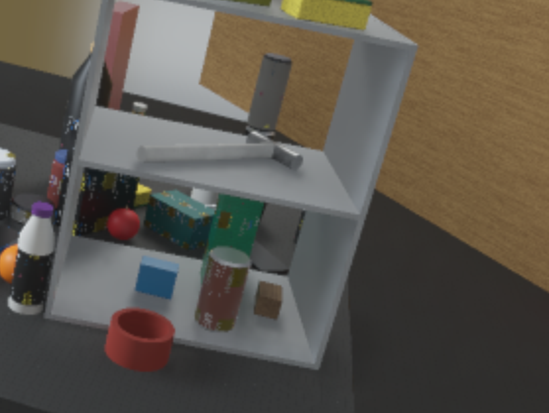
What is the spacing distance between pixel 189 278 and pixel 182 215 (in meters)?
0.168

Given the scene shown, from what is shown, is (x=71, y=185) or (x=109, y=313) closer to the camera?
(x=71, y=185)

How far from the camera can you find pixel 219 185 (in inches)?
47.65

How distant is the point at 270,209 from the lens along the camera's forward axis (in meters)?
1.953

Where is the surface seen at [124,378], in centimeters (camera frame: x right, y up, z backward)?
(-20.6, -23.9, -116.2)

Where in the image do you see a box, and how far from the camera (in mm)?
(180, 219), 1618 mm

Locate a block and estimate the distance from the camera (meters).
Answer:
(156, 278), 1.381 meters

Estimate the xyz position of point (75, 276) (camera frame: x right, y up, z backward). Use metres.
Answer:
(-0.329, -0.118, -1.380)

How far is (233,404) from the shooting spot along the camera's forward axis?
1.181m

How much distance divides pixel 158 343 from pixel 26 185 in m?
0.675

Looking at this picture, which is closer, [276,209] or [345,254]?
[345,254]

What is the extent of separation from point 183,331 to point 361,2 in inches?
21.90

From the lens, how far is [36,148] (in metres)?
1.937

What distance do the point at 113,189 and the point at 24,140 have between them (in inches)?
19.89

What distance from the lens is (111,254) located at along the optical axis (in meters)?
1.492

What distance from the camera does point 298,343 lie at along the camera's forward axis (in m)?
1.377

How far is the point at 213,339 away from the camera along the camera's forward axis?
1314 millimetres

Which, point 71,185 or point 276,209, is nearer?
point 71,185

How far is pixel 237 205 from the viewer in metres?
1.409

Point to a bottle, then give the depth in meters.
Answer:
[32, 262], 1.213 meters
